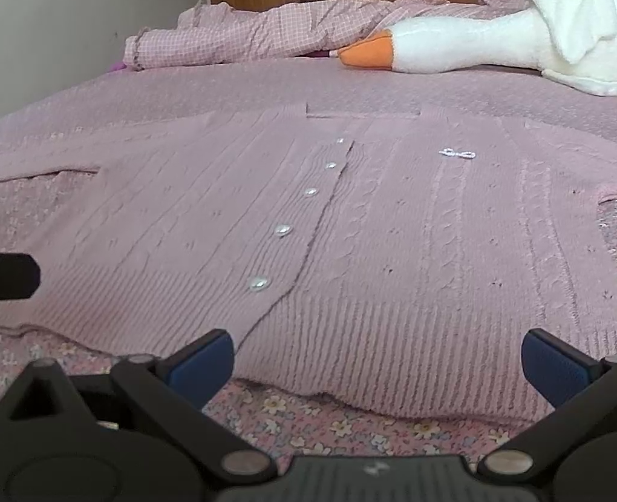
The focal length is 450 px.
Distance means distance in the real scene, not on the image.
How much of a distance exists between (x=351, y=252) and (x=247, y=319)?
0.087 metres

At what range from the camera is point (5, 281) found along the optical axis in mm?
156

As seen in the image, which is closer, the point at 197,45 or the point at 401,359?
the point at 401,359

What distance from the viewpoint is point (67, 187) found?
45.2cm

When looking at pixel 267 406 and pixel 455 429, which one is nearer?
pixel 455 429

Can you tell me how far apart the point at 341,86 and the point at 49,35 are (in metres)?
2.136

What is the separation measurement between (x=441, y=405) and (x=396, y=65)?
800 millimetres

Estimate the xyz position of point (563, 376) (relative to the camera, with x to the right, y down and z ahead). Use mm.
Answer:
(62, 33, 96)

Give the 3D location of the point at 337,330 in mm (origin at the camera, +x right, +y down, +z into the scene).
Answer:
(15, 41, 232)

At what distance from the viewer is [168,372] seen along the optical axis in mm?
99

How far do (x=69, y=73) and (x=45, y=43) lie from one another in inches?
10.25

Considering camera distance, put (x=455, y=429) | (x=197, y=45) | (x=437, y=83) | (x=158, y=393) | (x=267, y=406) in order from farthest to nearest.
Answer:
(x=197, y=45), (x=437, y=83), (x=267, y=406), (x=455, y=429), (x=158, y=393)

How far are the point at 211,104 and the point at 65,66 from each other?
207.2 cm

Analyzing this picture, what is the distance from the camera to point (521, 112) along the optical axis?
1.859 ft

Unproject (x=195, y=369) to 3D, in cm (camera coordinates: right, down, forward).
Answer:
(-3.0, 3.0, 11.0)

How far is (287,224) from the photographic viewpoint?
0.328 m

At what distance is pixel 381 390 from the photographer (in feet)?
0.646

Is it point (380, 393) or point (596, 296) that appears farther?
point (596, 296)

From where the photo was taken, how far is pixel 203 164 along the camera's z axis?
1.489ft

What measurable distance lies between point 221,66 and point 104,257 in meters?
0.857

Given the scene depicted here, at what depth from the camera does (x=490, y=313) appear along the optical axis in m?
0.227

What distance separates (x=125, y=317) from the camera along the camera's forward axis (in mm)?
251

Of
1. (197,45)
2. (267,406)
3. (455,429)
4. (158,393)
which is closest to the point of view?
(158,393)
